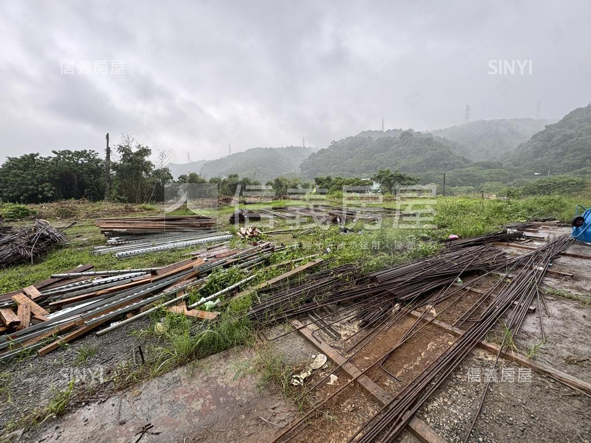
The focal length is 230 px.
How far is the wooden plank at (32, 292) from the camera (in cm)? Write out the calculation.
Endpoints: (26, 286), (38, 299)
Actual size ≈ 24.4 cm
Apparent size = √((38 − 26)² + (299 − 286)²) = 18 px
Distance from the camera = focal length × actual size / apparent size = 230 × 24.4 / 18 = 311.8 cm
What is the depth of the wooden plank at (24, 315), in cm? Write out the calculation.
Endpoints: (24, 303), (24, 328)
Actual size ≈ 30.4 cm
Apparent size = 328 − 303 = 25 px
Distance from the camera = focal length × actual size / apparent size = 230 × 30.4 / 25 = 279.7 cm
